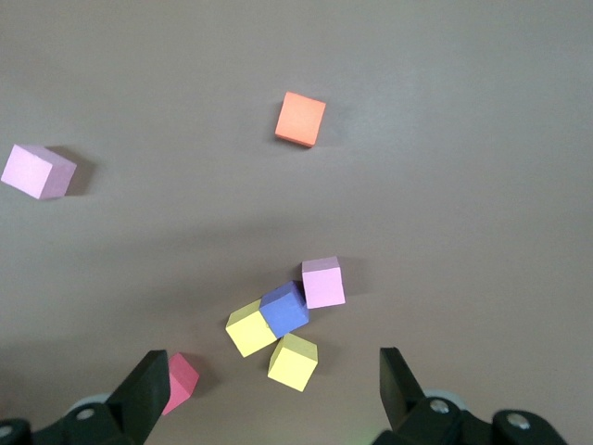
<question>Were this image turned on its side clockwise, would the pink block at (x=321, y=273) be shown below or above the cube at (x=35, y=171)?
1) below
2) above</question>
<answer>1)</answer>
<question>If the pink block at (x=321, y=273) were turned to face the cube at (x=35, y=171), would it be facing to the right or left in the photo?
1) left
2) right</question>
<answer>1)</answer>
<question>Sorting the pink block at (x=321, y=273) and the cube at (x=35, y=171) by pixel row counted from the top, largest first, which ends up first in the list: the pink block at (x=321, y=273) or the cube at (x=35, y=171)?
1) the pink block
2) the cube</question>
<answer>1)</answer>
